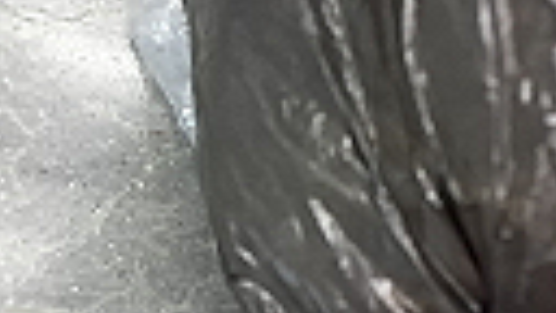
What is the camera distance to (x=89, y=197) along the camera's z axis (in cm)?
26.6

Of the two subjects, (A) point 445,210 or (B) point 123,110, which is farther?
(B) point 123,110

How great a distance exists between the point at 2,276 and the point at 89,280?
0.154 ft

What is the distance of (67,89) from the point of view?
0.264m

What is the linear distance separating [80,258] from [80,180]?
2.02 inches

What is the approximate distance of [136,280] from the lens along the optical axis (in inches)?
10.86

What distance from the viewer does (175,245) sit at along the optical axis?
28.9cm

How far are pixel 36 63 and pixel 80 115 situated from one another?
0.039 metres

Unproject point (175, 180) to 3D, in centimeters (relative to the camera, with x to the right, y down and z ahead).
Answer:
(-7.4, 1.8, 29.3)

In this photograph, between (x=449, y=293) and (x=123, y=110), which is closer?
(x=449, y=293)

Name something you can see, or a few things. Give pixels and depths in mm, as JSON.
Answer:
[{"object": "dark bag", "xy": [358, 171], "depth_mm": 127}]

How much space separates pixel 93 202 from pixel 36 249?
42 millimetres

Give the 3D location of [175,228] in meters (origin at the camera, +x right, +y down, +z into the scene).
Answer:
(-0.074, 0.052, 0.290)

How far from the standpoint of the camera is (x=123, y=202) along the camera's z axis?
0.900 ft

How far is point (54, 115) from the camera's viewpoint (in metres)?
0.259

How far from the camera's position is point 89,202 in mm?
266

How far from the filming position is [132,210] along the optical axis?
0.277m
